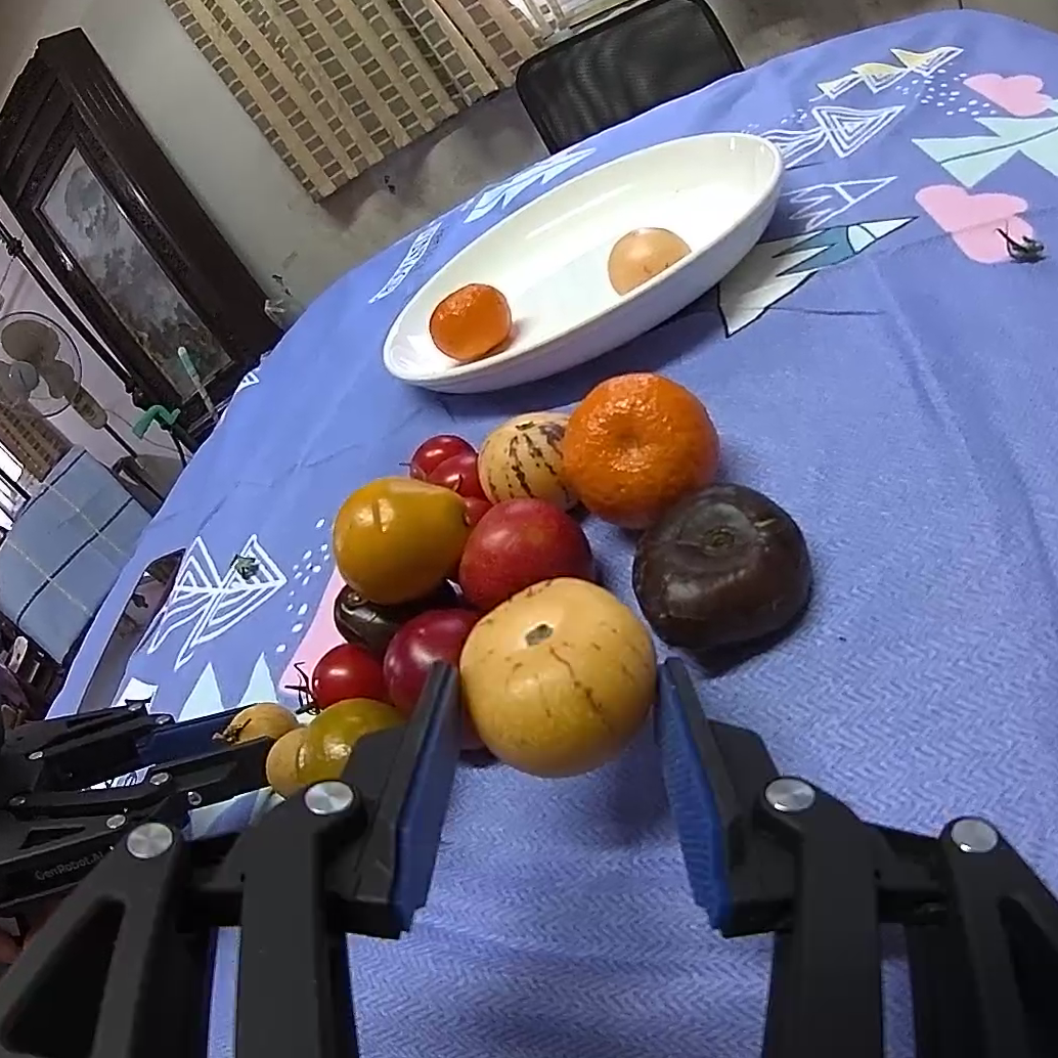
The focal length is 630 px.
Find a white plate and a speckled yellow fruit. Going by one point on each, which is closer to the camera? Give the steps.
White plate: at (735, 189), depth ≈ 32.2 cm
Speckled yellow fruit: at (559, 691), depth ≈ 10.3 cm
Compare the depths: 10.3 < 32.2
Closer: speckled yellow fruit
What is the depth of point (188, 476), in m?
0.559
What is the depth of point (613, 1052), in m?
0.093
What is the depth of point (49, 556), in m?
0.906
